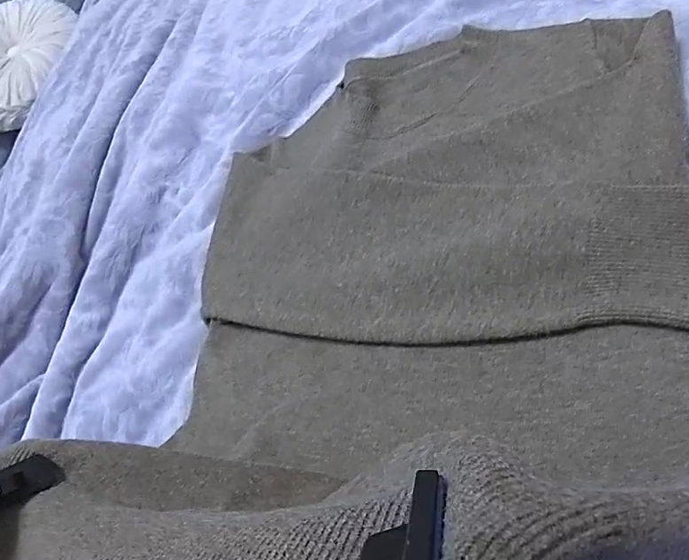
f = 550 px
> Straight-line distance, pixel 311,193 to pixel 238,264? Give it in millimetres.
about 85 millimetres
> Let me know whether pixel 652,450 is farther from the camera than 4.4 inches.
yep
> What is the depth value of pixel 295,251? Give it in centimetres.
about 42.5 centimetres
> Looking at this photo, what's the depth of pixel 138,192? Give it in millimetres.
about 623 millimetres
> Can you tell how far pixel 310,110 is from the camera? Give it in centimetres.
about 52.5 centimetres
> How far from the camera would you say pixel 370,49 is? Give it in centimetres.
about 49.9 centimetres
